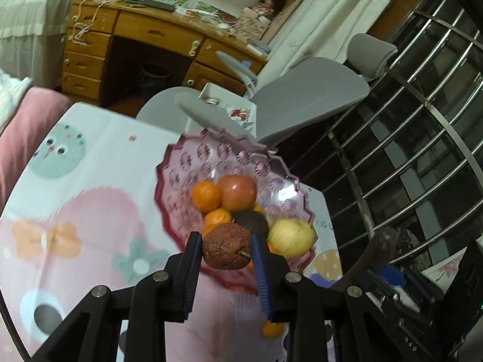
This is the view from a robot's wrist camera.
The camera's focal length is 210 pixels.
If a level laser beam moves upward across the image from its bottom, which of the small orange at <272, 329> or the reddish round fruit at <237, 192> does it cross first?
the small orange

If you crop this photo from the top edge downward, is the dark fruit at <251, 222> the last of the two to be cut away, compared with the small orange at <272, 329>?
no

